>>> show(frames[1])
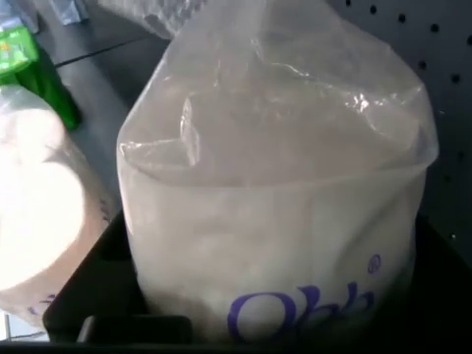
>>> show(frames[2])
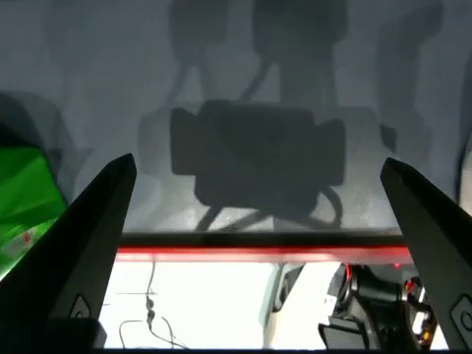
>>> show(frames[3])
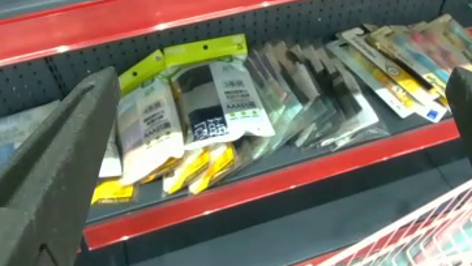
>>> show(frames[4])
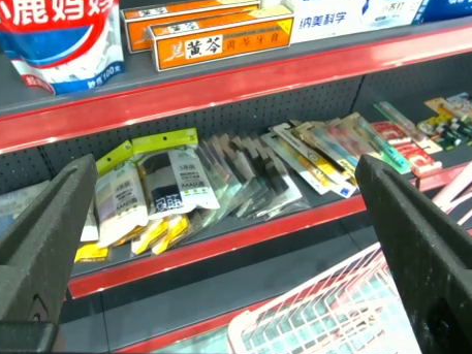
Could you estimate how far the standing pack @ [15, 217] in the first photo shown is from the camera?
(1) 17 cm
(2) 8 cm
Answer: 1
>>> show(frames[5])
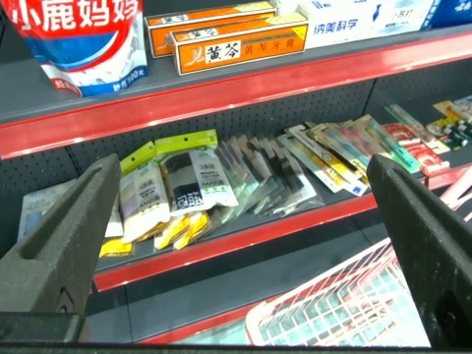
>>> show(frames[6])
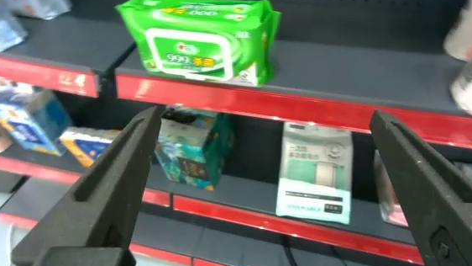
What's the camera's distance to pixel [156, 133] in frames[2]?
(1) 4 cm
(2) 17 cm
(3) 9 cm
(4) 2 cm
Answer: 2
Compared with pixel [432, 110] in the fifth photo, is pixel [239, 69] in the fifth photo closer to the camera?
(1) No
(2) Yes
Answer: 2
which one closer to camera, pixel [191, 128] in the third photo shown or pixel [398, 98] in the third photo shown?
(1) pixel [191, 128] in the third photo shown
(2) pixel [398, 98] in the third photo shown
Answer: 1
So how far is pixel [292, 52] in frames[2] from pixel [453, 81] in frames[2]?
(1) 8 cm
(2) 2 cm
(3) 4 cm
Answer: 1
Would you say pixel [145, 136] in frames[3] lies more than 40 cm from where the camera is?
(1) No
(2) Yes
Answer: 2
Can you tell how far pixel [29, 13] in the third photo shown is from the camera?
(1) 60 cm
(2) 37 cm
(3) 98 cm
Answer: 2
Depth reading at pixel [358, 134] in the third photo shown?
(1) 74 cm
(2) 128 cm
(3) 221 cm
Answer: 1
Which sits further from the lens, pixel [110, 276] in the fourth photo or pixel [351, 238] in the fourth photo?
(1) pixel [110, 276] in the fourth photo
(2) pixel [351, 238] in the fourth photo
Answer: 2
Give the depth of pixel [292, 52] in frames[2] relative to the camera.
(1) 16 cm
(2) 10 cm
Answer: 1
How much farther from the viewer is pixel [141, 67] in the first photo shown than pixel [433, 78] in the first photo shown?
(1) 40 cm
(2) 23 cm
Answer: 1
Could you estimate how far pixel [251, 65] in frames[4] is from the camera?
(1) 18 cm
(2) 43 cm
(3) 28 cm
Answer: 2
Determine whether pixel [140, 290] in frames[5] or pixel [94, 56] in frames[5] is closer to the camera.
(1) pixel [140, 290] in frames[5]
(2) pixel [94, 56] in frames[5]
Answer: 2
